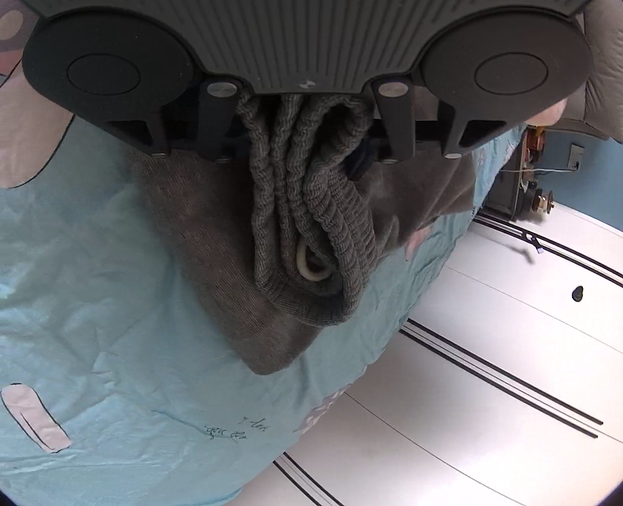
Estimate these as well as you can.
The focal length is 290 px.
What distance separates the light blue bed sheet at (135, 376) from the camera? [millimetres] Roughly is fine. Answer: Around 173 mm.
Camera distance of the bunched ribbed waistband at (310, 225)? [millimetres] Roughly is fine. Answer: Around 135 mm.
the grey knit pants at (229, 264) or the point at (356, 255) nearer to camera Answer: The point at (356, 255).
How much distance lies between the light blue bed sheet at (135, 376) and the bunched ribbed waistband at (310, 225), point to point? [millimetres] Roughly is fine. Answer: Around 173 mm.
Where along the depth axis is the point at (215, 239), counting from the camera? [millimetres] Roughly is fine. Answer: Around 159 mm.
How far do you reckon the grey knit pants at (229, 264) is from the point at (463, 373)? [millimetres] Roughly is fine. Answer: Around 1225 mm.
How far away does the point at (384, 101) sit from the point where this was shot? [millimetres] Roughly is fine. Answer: Around 62 mm.
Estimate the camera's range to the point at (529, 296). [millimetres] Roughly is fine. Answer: Around 1126 mm.
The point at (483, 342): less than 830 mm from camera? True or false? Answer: False.
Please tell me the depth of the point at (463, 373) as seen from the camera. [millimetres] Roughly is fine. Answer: Around 1029 mm.
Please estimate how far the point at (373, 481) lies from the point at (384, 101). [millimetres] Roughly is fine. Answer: Around 1239 mm.
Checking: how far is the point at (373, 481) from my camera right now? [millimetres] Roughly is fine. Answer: Around 832 mm.
